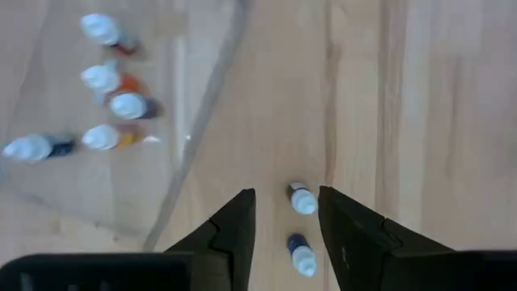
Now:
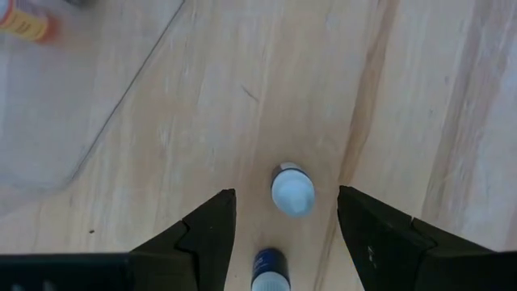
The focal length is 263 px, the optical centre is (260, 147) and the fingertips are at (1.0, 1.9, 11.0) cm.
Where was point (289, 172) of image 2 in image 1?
[300, 191]
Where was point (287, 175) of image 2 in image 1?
[299, 193]
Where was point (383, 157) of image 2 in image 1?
[346, 170]
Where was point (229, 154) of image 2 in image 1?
[258, 183]
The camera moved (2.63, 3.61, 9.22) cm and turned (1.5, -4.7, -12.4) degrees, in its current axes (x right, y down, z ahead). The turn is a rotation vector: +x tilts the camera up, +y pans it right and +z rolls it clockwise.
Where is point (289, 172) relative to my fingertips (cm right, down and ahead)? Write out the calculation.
Match in image 1: (300, 191)
Lens distortion: small
Corrected for the turn = (300, 191) rotated by (-1.5, 4.7, 12.4) degrees = (311, 209)
Shift in y = 209 - 172 = 37 px
Pixels from centre = 209 - 147 = 62 px
Depth = (focal length * move down - pixels from centre * move ahead) / shift = (263 * 3.61 - 62 * 9.22) / 37 = (949.43 - 571.64) / 37 = 377.79 / 37 = 10.2 cm
Right of the camera = (x - centre x) * depth / focal length = (289 - 260) * 10.2 / 263 = 1.1 cm
Down from the camera = (y - centre y) * depth / focal length = (172 - 147) * 10.2 / 263 = 1.0 cm
Offset = (right, down, depth) - fingertips = (1.1, 1.0, 10.2) - (1.0, 1.9, 11.0) = (0.1, -0.9, -0.8) cm
Between the fingers? maybe
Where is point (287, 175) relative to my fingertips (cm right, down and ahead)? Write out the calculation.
Match in image 1: (299, 193)
Lens distortion: small
Corrected for the turn = (299, 193) rotated by (-1.5, 4.7, 12.4) degrees = (310, 211)
Shift in y = 211 - 175 = 36 px
Pixels from centre = 211 - 147 = 64 px
Depth = (focal length * move down - pixels from centre * move ahead) / shift = (263 * 3.61 - 64 * 9.22) / 36 = (949.43 - 590.08) / 36 = 359.35 / 36 = 10.0 cm
Right of the camera = (x - centre x) * depth / focal length = (287 - 260) * 10.0 / 263 = 1.0 cm
Down from the camera = (y - centre y) * depth / focal length = (175 - 147) * 10.0 / 263 = 1.1 cm
Offset = (right, down, depth) - fingertips = (1.0, 1.1, 10.0) - (1.0, 1.9, 11.0) = (0.0, -0.8, -1.0) cm
Between the fingers? maybe
